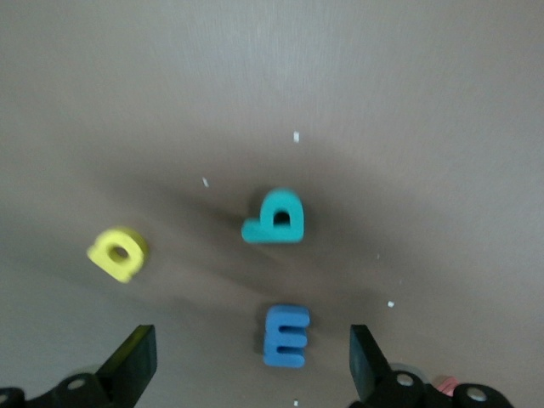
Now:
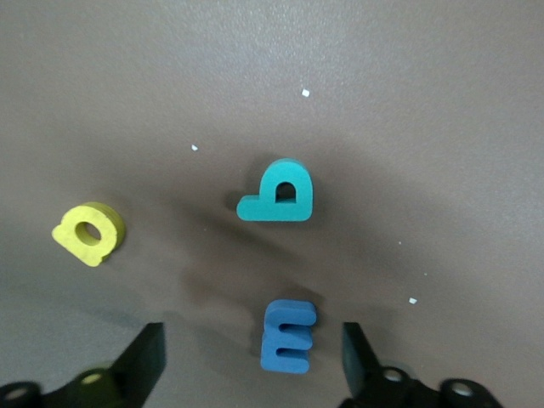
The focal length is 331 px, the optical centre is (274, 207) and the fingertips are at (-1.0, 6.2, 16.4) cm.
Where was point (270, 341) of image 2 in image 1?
[271, 340]
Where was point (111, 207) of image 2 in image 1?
[137, 232]
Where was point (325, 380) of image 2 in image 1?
[318, 372]
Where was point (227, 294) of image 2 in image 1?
[233, 301]
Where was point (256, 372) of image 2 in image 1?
[260, 367]
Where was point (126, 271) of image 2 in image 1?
[150, 285]
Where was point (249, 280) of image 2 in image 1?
[252, 289]
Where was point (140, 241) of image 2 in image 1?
[161, 260]
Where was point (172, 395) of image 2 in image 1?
[186, 388]
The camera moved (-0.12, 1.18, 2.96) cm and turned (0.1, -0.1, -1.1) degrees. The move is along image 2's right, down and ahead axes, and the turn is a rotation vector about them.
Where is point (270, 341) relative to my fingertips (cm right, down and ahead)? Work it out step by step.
Match in image 1: (271, 340)
Lens distortion: small
Corrected for the turn = (271, 340) rotated by (-0.1, 0.1, 1.1) degrees = (269, 341)
Parallax in x = 269 - 270 = -1 px, too small to triangulate
Depth by eye ~ 15.7 cm
Right of the camera = (x - centre x) * depth / focal length = (270 - 274) * 15.7 / 331 = -0.2 cm
Down from the camera = (y - centre y) * depth / focal length = (341 - 207) * 15.7 / 331 = 6.4 cm
From the fingertips = (right, down, depth) - fingertips = (-0.2, 6.4, 15.7) - (-1.0, 6.2, 16.4) = (0.8, 0.2, -0.7) cm
If I closed now, would that point be between the fingertips? yes
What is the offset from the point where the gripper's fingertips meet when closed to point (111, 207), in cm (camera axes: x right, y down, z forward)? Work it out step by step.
Match in image 1: (137, 232)
Lens distortion: small
Corrected for the turn = (137, 232) rotated by (-0.1, 0.1, 1.1) degrees = (137, 230)
Parallax in x = 137 - 111 = 26 px
Pixels from centre = 137 - 274 = -137 px
Depth = (focal length * move right - pixels from centre * move ahead) / parallax = (331 * (-0.12) - (-137) * 2.96) / 26 = (-39.72 - (-405.52)) / 26 = 365.8 / 26 = 14.1 cm
Right of the camera = (x - centre x) * depth / focal length = (111 - 274) * 14.1 / 331 = -6.9 cm
Down from the camera = (y - centre y) * depth / focal length = (207 - 207) * 14.1 / 331 = 0.0 cm
From the fingertips = (right, down, depth) - fingertips = (-6.9, 0.0, 14.1) - (-1.0, 6.2, 16.4) = (-5.9, -6.2, -2.3) cm
If I closed now, would that point be between the fingertips? no
